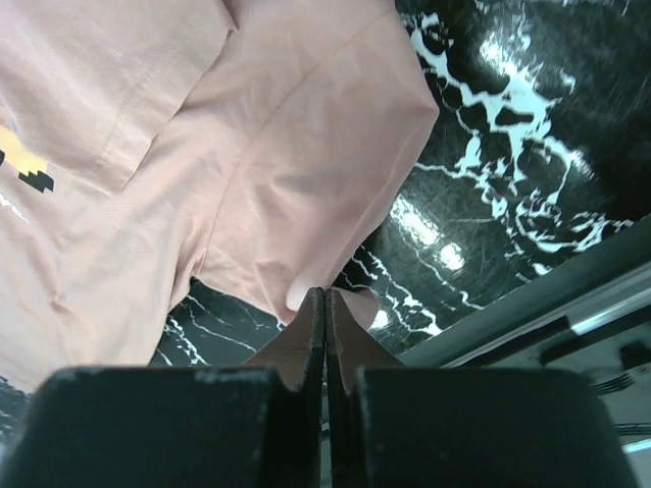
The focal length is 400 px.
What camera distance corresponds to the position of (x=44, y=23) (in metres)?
0.229

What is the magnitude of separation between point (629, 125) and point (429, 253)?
120 mm

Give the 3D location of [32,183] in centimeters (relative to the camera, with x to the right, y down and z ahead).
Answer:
(-22.7, -4.7, 30.9)

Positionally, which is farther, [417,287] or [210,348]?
[210,348]

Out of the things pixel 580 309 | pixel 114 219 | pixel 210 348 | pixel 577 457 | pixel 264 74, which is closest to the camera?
pixel 577 457

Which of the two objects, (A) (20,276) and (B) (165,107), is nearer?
(B) (165,107)

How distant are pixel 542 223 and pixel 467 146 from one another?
6.3 centimetres

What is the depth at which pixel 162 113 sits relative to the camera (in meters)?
0.239

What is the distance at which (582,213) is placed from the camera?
215 millimetres

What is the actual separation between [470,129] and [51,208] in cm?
31.5

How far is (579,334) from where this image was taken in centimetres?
25.4

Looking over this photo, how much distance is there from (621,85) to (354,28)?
126 mm

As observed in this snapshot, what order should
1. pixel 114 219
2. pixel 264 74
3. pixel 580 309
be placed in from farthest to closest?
pixel 114 219, pixel 580 309, pixel 264 74

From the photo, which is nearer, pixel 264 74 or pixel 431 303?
pixel 264 74

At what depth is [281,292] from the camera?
0.920ft

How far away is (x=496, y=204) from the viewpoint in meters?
0.225

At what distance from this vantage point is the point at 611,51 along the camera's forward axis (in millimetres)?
175

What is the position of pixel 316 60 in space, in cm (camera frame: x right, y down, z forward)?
(-0.4, -9.5, 20.8)

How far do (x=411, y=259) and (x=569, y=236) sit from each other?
91mm

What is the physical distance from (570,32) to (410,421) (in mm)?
206

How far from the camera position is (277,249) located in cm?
27.4

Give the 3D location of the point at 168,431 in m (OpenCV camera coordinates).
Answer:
(-0.012, 0.015, 0.031)

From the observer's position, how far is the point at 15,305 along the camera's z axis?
0.403 metres
